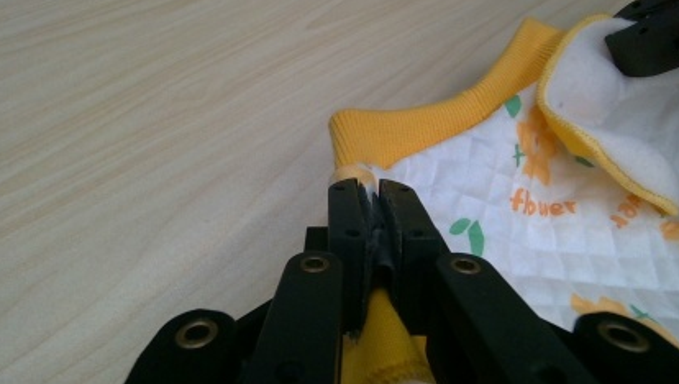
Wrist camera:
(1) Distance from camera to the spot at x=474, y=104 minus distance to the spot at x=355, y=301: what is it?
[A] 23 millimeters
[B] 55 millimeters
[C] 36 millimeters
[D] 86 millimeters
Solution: [B] 55 millimeters
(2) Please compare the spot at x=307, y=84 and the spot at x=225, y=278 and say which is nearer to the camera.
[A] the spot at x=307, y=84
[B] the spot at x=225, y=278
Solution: [B] the spot at x=225, y=278
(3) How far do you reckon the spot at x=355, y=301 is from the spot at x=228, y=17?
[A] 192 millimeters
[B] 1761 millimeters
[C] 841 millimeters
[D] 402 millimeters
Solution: [A] 192 millimeters
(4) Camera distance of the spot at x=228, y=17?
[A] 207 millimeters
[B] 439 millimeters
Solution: [A] 207 millimeters
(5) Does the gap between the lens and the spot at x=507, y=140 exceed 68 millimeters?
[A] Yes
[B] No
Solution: [A] Yes
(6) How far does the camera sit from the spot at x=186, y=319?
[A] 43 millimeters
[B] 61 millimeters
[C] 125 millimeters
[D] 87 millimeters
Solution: [B] 61 millimeters
